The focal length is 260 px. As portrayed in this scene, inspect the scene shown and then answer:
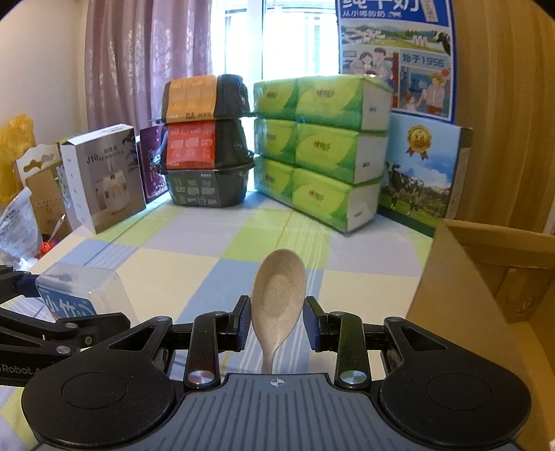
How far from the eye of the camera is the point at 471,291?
0.123 m

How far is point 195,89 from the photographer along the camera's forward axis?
401mm

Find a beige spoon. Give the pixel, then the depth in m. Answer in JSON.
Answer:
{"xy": [278, 295], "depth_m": 0.145}

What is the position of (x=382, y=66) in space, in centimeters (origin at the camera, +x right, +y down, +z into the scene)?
(19.0, -31.1, 36.1)

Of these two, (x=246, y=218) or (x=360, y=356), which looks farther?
(x=246, y=218)

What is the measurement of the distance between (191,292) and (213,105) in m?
0.317

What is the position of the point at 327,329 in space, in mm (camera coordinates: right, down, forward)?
(20, 36, 98)

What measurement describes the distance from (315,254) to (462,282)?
0.245 m

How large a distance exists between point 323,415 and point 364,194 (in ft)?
1.299

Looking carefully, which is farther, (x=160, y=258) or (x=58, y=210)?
(x=58, y=210)

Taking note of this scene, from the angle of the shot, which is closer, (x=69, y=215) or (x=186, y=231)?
(x=186, y=231)

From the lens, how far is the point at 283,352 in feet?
0.759

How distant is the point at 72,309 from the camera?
0.429 ft

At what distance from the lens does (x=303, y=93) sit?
1.244 ft

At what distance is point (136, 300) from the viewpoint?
0.933 ft

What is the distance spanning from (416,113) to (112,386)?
1.668 feet

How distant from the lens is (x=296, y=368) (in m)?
0.216

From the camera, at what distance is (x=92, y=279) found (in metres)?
0.136
